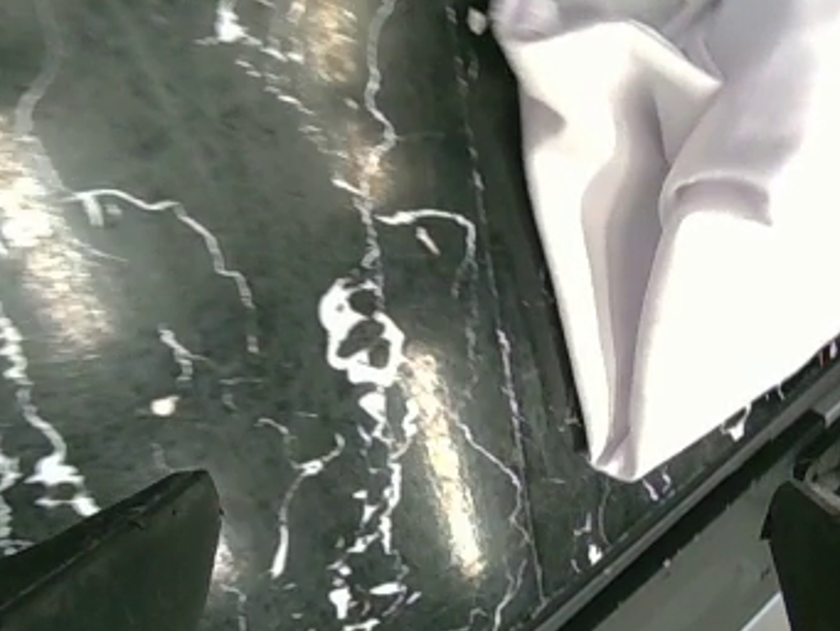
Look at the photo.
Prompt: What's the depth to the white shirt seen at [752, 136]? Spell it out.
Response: Two hundred eighty-two millimetres

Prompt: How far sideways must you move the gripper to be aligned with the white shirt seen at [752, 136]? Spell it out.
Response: Right seventy-three millimetres

